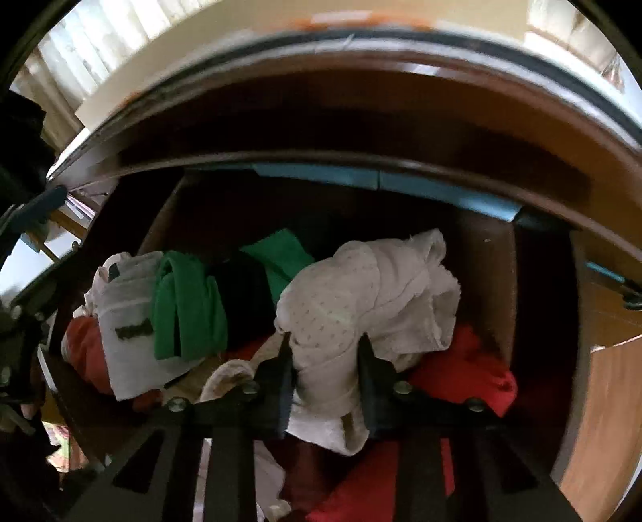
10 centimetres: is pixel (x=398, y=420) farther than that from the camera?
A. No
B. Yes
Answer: A.
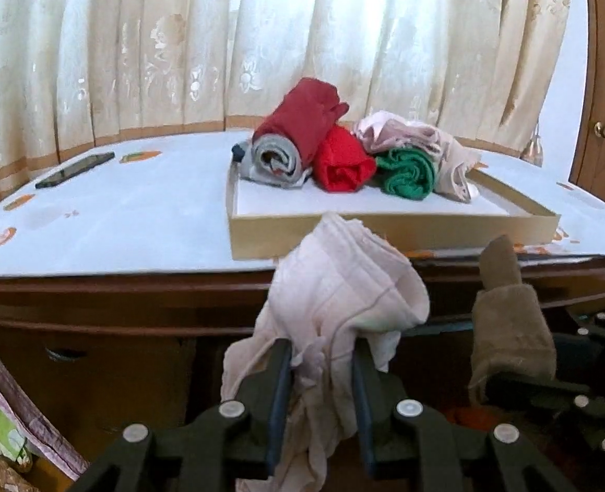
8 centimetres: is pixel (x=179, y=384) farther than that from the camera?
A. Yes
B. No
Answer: A.
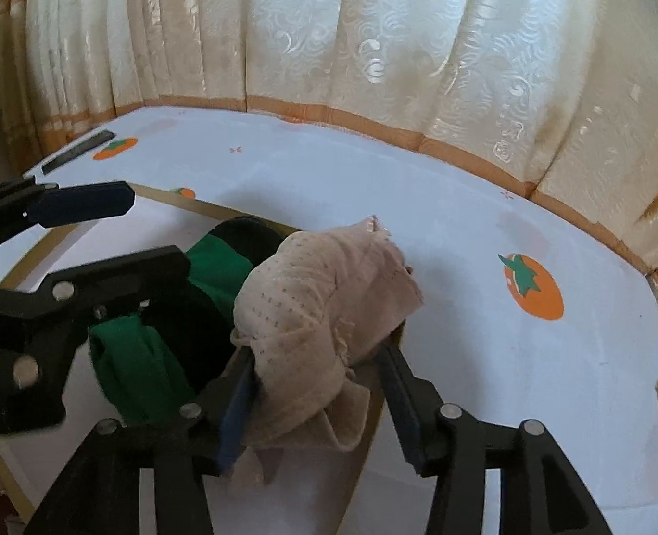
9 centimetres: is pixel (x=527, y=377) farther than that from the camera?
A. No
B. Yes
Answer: B.
